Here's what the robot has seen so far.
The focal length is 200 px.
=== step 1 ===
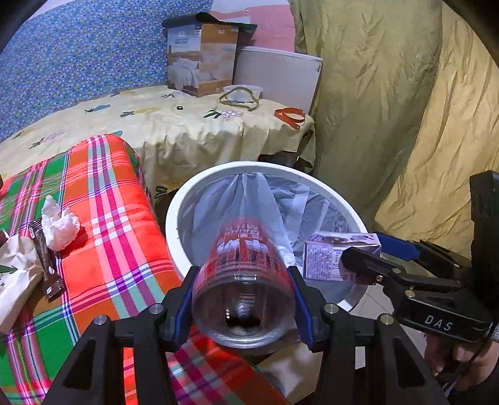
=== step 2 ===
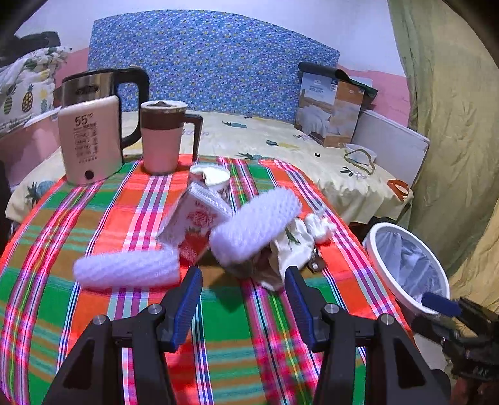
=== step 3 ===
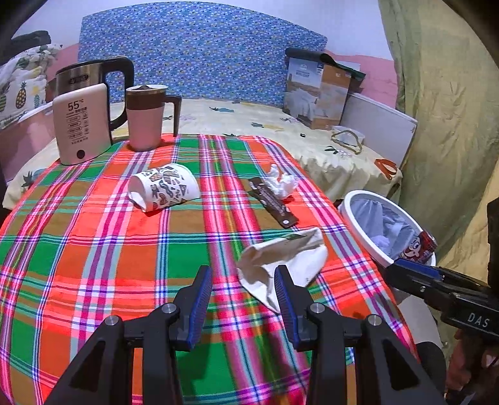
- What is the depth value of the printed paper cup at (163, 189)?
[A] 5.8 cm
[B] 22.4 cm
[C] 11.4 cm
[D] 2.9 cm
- [B]
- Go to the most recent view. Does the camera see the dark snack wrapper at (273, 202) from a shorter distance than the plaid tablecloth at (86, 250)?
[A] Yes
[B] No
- [B]
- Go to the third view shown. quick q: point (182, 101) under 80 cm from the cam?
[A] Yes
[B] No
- [B]
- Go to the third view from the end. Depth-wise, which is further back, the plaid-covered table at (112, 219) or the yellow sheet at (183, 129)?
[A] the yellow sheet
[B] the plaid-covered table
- [A]
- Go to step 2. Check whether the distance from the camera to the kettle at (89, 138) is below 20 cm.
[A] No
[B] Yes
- [A]
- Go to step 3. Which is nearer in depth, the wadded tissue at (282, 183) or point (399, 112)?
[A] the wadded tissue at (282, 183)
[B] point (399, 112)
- [A]
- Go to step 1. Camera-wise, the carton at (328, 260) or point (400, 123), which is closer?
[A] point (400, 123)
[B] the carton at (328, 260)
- [B]
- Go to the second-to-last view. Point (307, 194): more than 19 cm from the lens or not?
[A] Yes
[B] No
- [A]
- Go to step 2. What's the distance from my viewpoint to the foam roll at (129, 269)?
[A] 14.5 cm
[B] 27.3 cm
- [A]
